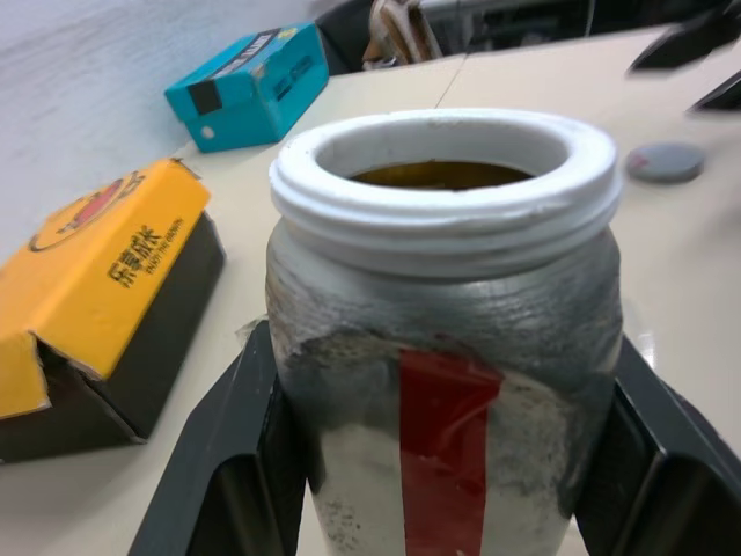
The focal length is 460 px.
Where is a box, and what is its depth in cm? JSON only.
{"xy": [246, 97], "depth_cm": 61.9}
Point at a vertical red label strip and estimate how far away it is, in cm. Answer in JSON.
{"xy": [448, 462], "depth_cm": 5.9}
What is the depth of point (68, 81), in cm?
59.5
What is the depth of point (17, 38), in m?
0.541
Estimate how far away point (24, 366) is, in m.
0.244
